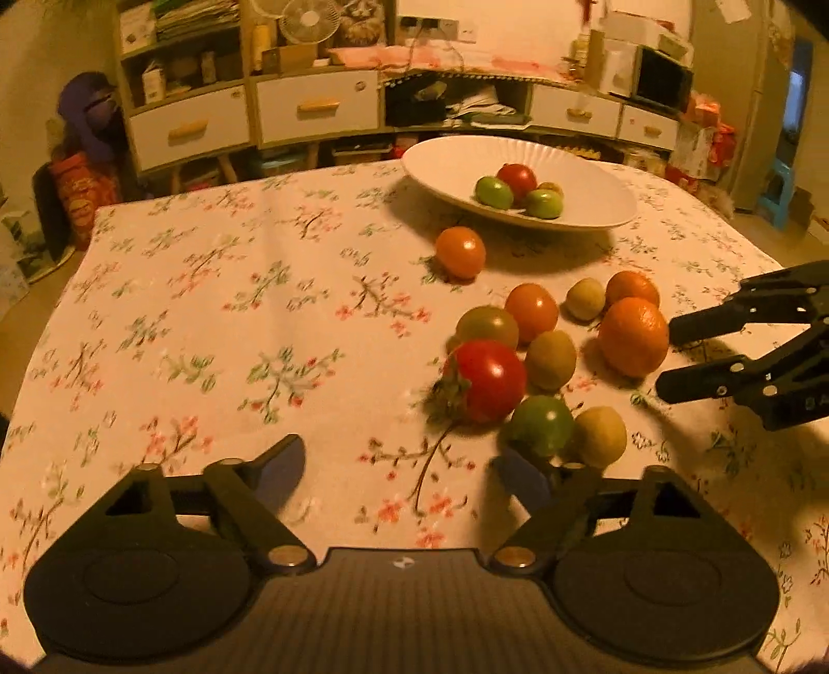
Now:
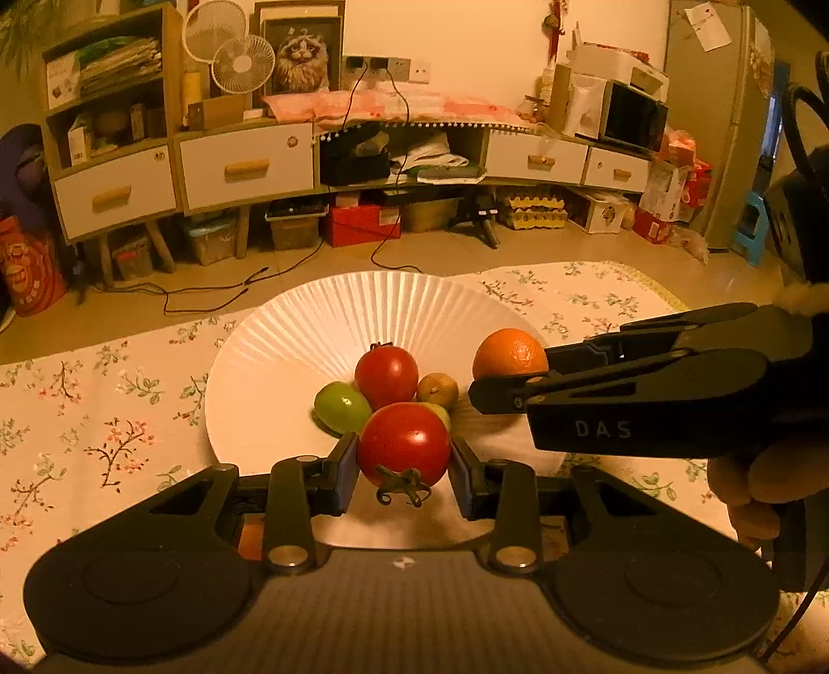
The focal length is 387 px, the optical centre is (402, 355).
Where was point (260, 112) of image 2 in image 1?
[326, 61]
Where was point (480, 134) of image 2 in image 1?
[524, 87]
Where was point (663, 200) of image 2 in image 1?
[691, 158]
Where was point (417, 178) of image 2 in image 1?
[471, 122]
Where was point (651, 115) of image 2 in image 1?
[678, 79]
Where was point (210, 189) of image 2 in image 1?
[283, 126]
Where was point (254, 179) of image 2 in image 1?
[325, 117]
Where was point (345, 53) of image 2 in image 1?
[399, 14]
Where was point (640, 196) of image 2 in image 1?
[670, 153]
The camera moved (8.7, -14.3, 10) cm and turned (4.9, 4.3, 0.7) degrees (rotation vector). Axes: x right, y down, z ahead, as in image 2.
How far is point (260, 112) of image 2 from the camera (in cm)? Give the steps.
Same point in image 1: (326, 61)
Lens distortion: too large to triangulate
Estimated depth ≈ 88.2 cm
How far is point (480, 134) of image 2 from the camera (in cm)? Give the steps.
Same point in image 1: (524, 87)
Lens distortion: too large to triangulate
Estimated depth ≈ 105.6 cm
